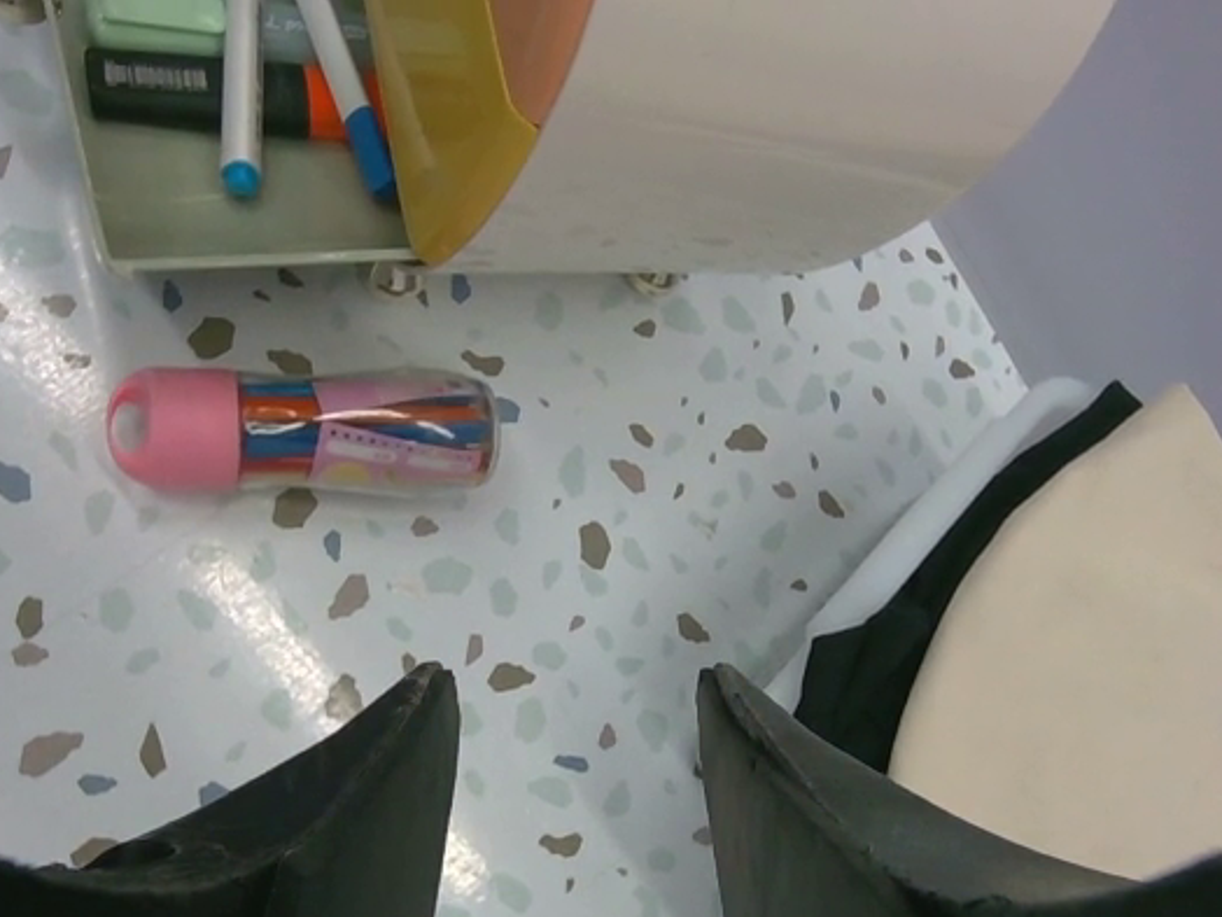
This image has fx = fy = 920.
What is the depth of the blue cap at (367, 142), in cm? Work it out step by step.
Physical span ≈ 3.4 cm
Opposite edges: (357, 111), (387, 201)
Apparent span = √((387 - 357)² + (201 - 111)²) = 95 px
Depth = focal length · physical span / apparent span = 920 · 3.4 / 95 = 32.9 cm
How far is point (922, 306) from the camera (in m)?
0.522
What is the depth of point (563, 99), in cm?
21.0
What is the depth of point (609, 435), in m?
0.422
